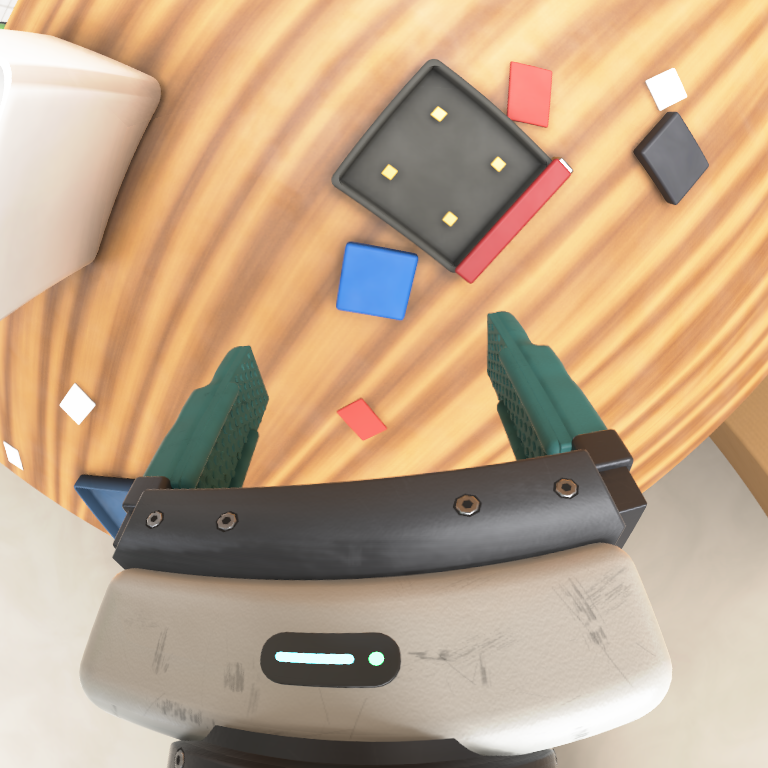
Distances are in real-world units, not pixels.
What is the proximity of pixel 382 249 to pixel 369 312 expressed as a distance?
47 mm

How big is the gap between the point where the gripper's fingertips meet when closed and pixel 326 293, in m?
0.132

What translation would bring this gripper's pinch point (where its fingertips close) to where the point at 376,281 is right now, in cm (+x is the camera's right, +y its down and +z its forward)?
(0.0, -5.9, 10.0)

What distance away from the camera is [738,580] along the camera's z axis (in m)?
0.898

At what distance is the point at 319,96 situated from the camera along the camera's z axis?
18.9 centimetres

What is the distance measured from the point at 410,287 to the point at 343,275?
47mm

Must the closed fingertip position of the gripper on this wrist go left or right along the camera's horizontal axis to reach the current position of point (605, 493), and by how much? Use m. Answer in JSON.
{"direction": "right", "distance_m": 0.044}

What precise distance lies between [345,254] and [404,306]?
0.182 feet

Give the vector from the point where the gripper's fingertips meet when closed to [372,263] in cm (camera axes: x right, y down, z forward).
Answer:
(-0.2, -7.0, 9.2)

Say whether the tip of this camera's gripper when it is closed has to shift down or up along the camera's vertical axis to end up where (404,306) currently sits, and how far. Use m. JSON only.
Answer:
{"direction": "up", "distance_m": 0.044}

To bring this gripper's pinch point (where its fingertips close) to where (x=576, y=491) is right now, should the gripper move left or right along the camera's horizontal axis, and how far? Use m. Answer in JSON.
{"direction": "right", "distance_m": 0.039}

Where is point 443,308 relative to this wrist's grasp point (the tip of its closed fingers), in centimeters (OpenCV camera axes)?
(4.9, -4.5, 12.2)

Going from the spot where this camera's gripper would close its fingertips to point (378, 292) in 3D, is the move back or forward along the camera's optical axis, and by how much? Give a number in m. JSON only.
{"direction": "forward", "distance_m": 0.104}

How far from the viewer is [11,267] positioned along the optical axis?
0.133 metres

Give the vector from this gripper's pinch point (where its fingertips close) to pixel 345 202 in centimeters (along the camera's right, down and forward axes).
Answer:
(-2.0, -10.9, 7.7)

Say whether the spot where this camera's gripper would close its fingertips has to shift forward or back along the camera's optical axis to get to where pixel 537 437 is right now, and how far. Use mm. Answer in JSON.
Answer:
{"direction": "back", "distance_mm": 56}

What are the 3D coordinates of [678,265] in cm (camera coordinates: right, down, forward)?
(25.4, -10.2, 24.8)

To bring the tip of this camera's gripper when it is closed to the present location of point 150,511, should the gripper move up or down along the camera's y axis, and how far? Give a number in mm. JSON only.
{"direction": "down", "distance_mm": 37}

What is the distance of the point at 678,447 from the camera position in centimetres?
37.4

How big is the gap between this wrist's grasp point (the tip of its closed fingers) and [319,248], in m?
0.132
